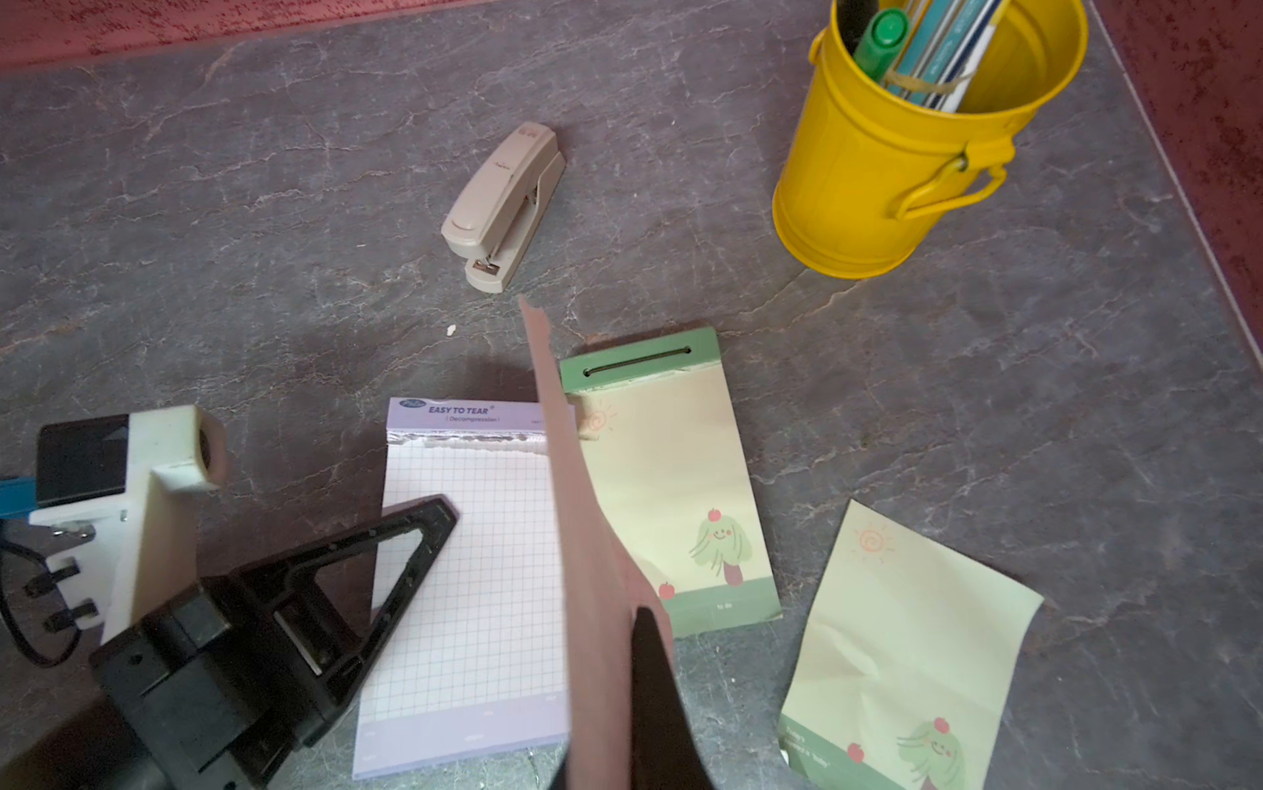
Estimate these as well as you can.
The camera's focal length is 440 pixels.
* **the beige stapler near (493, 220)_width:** 2.0 in
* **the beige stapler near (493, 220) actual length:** 4.0 in
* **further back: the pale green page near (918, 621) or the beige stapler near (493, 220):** The beige stapler
